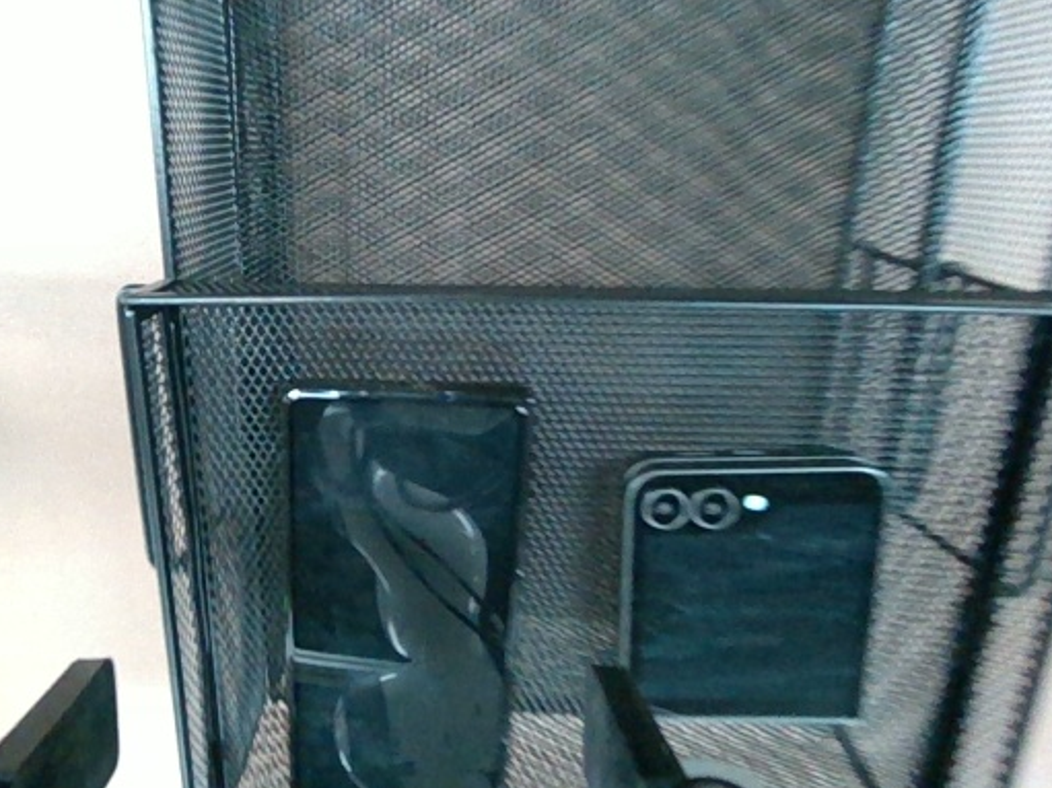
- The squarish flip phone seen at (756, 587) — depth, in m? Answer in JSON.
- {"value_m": 0.225}
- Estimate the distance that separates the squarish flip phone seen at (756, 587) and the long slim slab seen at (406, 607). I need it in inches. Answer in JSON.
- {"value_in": 4.0}
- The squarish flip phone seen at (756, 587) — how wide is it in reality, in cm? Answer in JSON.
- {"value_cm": 7.0}
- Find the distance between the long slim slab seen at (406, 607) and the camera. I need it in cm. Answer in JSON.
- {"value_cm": 23.8}
